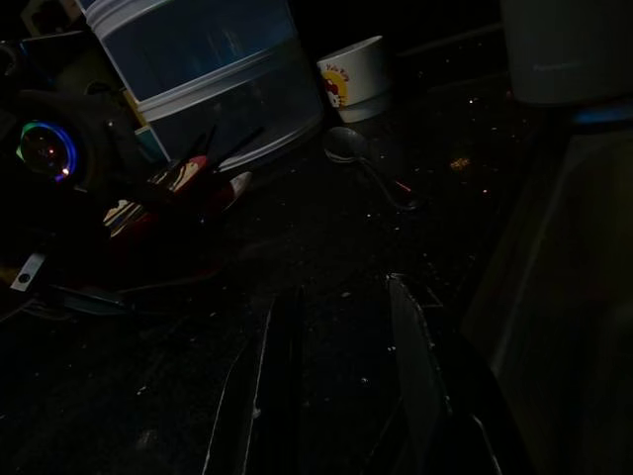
point (612, 135) distance from viewpoint - 31.7 centimetres
distance camera to point (158, 459) - 15.4 centimetres
point (350, 164) distance to camera - 38.6 centimetres
point (158, 459) distance from point (352, 331) - 9.5 centimetres
farther object (point (352, 331) | point (498, 104)) - point (498, 104)
estimated depth of point (203, 101) - 47.9 centimetres
viewer distance to point (459, 125) - 37.8 centimetres
Euclidean point (498, 104)–point (350, 164) - 15.8 centimetres
